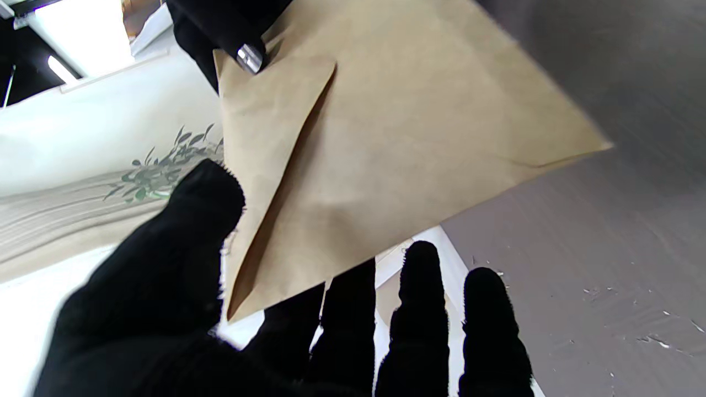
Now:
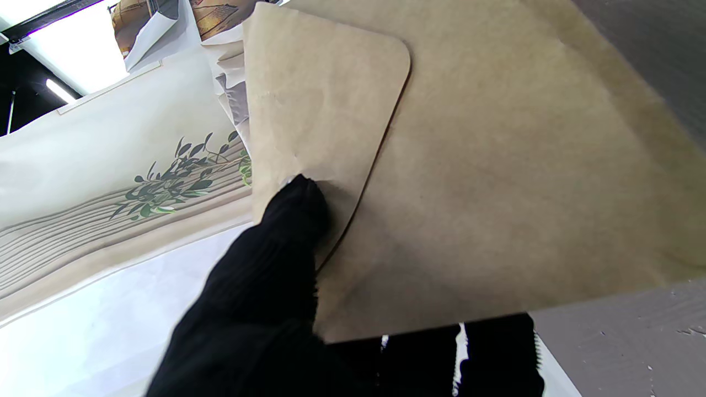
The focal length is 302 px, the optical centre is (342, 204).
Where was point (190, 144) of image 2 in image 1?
[190, 133]
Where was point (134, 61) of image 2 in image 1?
[141, 47]
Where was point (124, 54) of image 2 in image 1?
[131, 39]
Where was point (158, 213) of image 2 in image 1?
[153, 197]
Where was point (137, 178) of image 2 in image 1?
[134, 162]
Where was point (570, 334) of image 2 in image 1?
[543, 341]
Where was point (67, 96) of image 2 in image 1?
[67, 76]
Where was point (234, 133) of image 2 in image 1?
hidden
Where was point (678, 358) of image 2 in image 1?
[638, 363]
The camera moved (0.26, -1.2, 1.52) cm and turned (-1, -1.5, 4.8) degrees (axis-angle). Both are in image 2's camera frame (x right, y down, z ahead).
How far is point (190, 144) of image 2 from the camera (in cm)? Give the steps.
Match in image 1: (190, 133)
Lens distortion: small
With the camera's turn undone = (190, 133) rotated by (1, 1.5, -4.8) degrees = (194, 141)
Shift in x = 194 - 190 = 4 px, too small to triangulate
Depth ≈ 82.5 cm
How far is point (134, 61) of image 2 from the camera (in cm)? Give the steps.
Match in image 1: (141, 47)
Lens distortion: small
With the camera's turn undone = (141, 47) rotated by (1, 1.5, -4.8) degrees = (138, 60)
Shift in x = 138 - 134 = 4 px, too small to triangulate
Depth ≈ 223.9 cm
